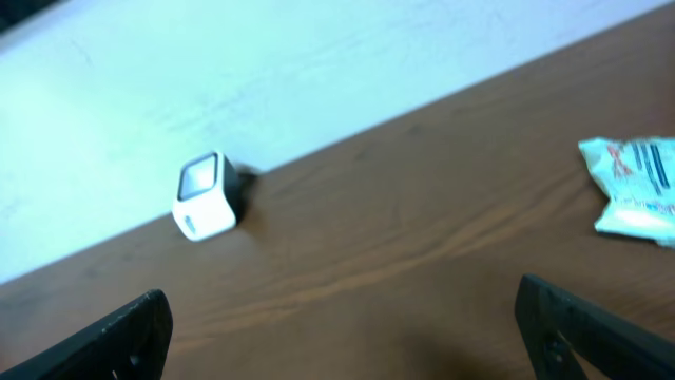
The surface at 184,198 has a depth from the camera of 50.6 centimetres.
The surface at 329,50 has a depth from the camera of 53.5 centimetres.
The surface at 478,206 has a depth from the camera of 34.8 centimetres.
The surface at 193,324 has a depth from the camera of 37.6 centimetres.
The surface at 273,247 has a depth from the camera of 43.3 centimetres.
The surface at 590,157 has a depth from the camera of 30.9 centimetres.
